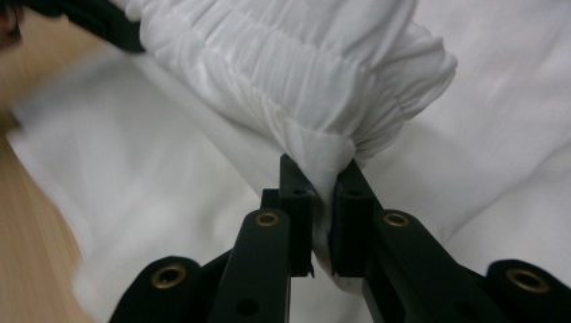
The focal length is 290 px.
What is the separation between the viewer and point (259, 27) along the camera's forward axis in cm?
10.9

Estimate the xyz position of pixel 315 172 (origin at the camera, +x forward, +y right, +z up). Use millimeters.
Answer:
(90, 9, -4)

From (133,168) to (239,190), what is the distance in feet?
0.298

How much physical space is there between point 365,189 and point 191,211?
0.160 metres

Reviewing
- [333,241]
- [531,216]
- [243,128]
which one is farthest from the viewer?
[531,216]

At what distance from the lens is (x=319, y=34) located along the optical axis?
0.304ft

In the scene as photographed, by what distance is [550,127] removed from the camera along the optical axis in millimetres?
225

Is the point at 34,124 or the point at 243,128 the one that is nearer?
the point at 243,128

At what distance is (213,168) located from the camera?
0.231 metres

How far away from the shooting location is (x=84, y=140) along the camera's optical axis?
25.8cm

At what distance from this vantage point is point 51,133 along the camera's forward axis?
0.871 feet

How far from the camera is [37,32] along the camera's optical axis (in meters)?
0.388

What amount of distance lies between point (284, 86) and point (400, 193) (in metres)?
0.145

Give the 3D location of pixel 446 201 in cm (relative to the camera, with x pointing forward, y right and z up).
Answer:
(19.8, 10.9, -2.7)

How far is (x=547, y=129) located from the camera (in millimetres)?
224

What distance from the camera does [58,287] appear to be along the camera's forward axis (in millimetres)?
182

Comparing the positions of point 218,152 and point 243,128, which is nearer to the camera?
point 243,128

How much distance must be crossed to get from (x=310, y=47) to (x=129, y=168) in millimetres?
200

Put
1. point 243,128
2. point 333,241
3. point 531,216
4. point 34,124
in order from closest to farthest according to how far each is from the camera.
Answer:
point 333,241 → point 243,128 → point 531,216 → point 34,124

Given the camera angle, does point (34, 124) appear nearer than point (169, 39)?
No

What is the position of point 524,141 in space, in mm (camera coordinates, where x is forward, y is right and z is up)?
(219, 181, 15)

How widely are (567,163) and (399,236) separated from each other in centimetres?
22.3

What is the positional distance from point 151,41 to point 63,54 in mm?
291
